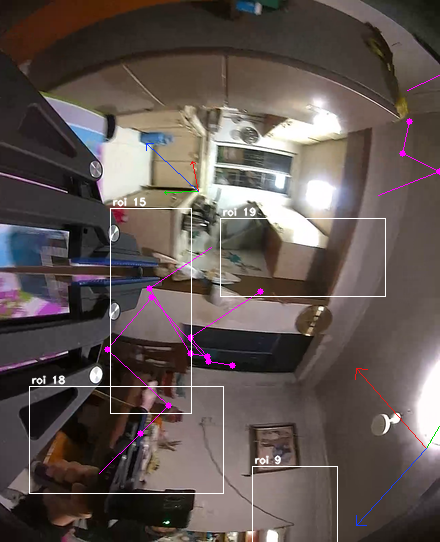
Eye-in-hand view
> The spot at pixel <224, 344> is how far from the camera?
Approx. 6.7 ft
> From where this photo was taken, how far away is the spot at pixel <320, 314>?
Approx. 5.4 ft
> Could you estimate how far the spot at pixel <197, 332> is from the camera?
Approx. 6.4 ft
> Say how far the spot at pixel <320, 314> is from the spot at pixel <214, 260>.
Approx. 3.8 ft
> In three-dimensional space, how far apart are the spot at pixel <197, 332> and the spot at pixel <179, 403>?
Approx. 3.1 ft
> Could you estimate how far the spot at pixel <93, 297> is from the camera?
Approx. 0.2 ft
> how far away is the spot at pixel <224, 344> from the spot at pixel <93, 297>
Approx. 7.0 ft
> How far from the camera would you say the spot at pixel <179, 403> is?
Approx. 6.6 ft
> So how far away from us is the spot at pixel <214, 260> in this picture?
Approx. 7.0 ft
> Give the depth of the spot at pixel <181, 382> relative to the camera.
Approx. 6.6 ft
